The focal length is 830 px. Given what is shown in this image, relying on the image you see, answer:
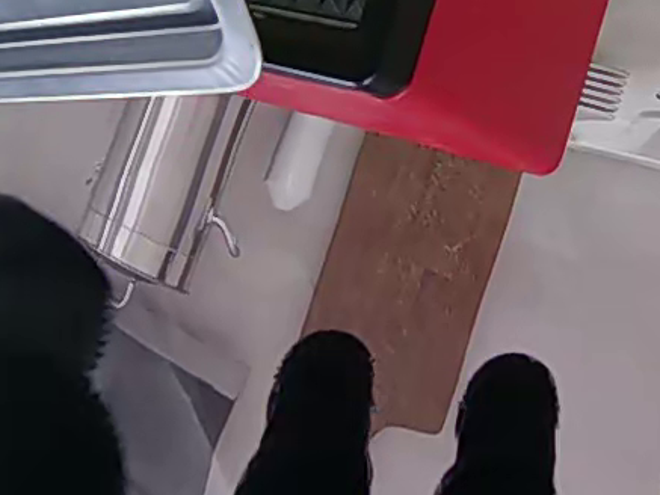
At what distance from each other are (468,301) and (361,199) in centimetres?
12.0

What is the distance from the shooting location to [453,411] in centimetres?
58.9

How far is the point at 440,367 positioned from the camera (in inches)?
23.05

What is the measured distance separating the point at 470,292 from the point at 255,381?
0.721 ft

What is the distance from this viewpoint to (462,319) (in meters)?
0.576

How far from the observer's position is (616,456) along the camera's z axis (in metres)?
0.513

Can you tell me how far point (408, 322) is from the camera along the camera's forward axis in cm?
60.6

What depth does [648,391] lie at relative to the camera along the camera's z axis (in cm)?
50.4

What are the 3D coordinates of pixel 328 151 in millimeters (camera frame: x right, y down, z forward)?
(2, -78, 676)

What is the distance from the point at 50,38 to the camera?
0.283m

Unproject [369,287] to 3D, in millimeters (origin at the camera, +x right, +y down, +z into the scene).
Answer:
(32, 29, 630)

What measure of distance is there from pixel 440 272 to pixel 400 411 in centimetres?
10.7

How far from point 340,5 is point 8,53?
0.109 meters

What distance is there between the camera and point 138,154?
0.849 metres

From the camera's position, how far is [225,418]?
734 millimetres

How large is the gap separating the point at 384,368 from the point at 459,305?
0.081 m

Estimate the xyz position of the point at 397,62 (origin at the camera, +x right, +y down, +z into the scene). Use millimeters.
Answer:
(23, -61, 271)
